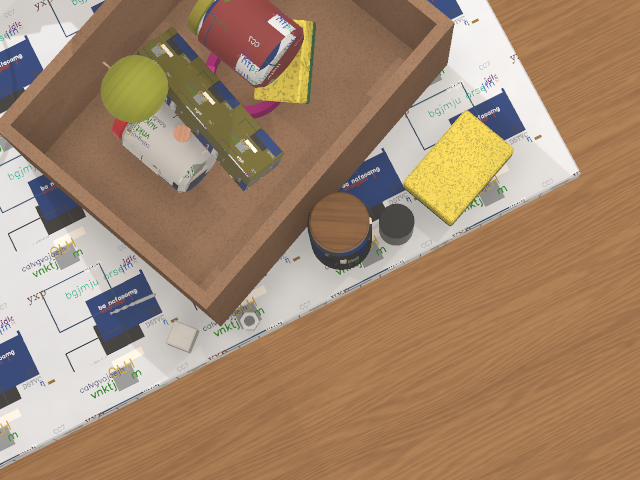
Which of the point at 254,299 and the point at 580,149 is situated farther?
the point at 580,149

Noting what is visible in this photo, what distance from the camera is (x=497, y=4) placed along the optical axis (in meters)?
2.72

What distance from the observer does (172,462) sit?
261.8 cm

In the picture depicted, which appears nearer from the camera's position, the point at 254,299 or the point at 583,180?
the point at 254,299

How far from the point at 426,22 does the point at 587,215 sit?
0.95 metres

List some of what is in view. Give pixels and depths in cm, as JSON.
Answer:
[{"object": "block", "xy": [182, 336], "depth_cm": 185.8}]

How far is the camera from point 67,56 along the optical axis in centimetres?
176.5

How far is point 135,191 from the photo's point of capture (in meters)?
1.91

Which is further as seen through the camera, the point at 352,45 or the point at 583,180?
the point at 583,180

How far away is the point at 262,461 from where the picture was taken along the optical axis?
2614mm

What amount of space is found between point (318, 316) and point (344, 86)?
785 mm

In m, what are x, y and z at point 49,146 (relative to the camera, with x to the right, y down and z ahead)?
(-0.312, -0.108, 1.916)

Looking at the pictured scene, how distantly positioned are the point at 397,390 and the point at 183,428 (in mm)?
343

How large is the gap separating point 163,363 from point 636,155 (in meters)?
1.08

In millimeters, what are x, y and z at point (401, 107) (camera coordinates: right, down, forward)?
(91, -148, 1863)

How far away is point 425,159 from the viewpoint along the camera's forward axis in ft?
6.17

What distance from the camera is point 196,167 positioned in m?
1.85

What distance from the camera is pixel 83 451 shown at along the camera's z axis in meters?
2.62
